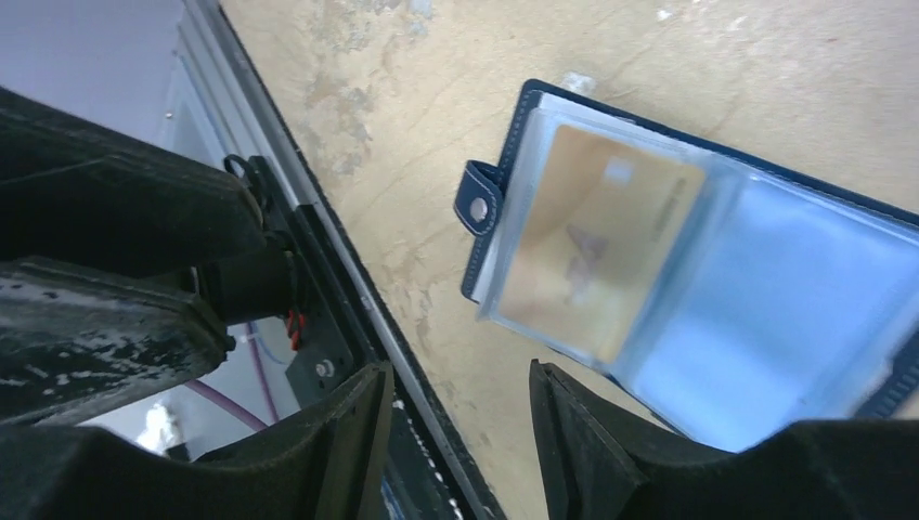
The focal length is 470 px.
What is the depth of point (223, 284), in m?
0.320
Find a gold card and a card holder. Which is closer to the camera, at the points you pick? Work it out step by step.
Gold card: at (617, 194), depth ≈ 17.2 cm
Card holder: at (758, 213), depth ≈ 15.0 cm
Depths: 15.0 < 17.2
Closer: card holder
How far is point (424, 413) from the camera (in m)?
0.300
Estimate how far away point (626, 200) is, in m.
0.172
